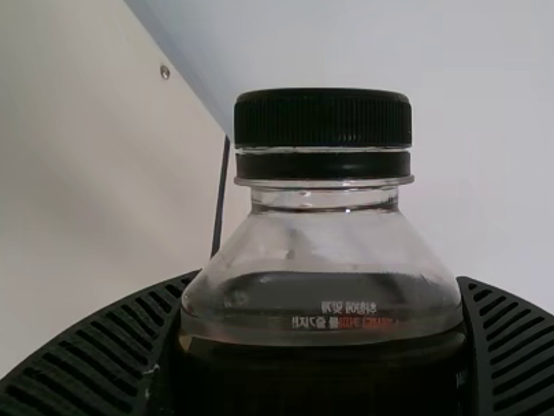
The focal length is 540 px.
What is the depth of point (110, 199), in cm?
49.2
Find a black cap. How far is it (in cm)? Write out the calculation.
Position in the image: (275, 117)
Edges: (322, 146), (323, 88)
Apparent span = √((323 − 322)² + (146 − 88)²) = 58 px
Real span ≈ 1.0 cm
Distance = focal length × real span ÷ apparent span = 540 × 1.0 ÷ 58 = 9.3 cm
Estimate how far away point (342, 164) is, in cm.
10.1
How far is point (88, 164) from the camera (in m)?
0.464
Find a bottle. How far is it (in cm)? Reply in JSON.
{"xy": [320, 372], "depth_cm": 9.1}
